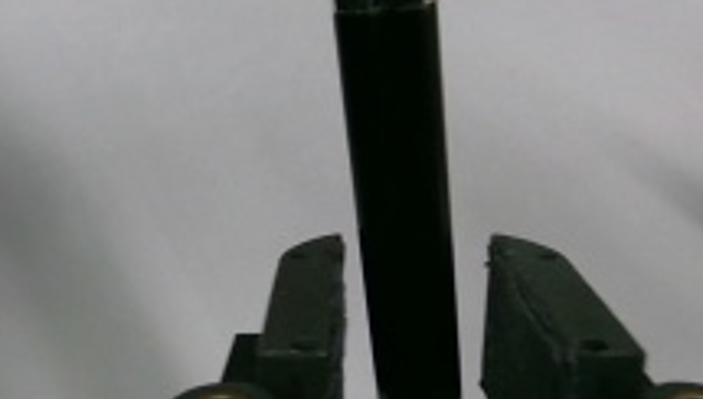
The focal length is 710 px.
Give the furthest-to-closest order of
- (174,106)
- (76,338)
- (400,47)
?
(174,106)
(76,338)
(400,47)

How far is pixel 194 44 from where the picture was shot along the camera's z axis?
0.996 ft

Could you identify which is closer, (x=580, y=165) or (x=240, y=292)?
(x=240, y=292)

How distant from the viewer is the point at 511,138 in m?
0.27

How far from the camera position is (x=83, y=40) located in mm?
302

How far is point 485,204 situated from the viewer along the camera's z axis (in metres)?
0.24

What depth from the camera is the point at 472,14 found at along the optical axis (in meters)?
0.33

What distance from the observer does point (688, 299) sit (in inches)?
8.63

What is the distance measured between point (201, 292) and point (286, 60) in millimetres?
122

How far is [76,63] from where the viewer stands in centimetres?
29.0

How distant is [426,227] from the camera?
0.08 meters

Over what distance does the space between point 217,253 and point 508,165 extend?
109mm

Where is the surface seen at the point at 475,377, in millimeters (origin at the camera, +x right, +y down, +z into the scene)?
(35, 50, 198)

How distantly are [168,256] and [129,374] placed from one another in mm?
42

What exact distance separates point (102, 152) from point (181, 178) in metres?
0.03

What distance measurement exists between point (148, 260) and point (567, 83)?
0.597 feet

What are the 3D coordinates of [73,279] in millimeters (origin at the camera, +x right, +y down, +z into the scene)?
(-84, 25, 214)

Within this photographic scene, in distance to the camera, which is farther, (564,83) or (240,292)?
(564,83)

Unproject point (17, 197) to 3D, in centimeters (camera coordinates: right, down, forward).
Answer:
(-11.1, 0.0, 23.7)

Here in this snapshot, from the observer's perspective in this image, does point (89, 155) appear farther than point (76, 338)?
Yes

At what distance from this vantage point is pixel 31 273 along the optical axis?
0.22m

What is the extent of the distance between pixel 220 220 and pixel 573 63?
168 mm

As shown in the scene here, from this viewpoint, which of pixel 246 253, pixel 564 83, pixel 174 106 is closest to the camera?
pixel 246 253
